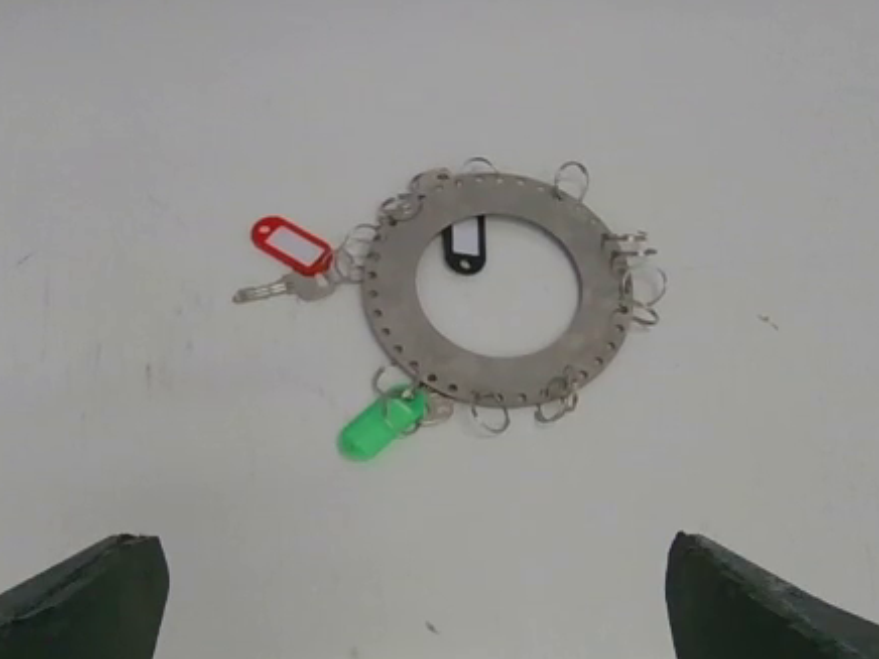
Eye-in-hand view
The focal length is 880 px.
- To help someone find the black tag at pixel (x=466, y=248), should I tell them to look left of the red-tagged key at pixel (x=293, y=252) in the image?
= no
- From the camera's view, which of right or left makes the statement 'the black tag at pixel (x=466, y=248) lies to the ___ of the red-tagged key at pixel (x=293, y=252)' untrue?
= left
